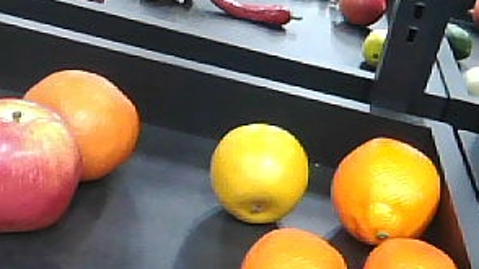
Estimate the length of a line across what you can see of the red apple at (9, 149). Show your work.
Actual size ≈ 9.6 cm
Endpoints: (9, 98), (9, 230)
Size in pixels = 230 - 98 = 132 px
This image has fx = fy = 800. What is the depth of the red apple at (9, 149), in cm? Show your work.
Distance from the camera = focal length × actual size / size in pixels = 800 × 9.6 / 132 = 58.2 cm
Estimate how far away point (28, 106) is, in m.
0.585
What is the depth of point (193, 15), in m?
1.178
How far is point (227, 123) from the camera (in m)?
0.816
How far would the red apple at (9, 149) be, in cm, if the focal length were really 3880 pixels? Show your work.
Distance from the camera = focal length × actual size / size in pixels = 3880 × 9.6 / 132 = 282.2 cm
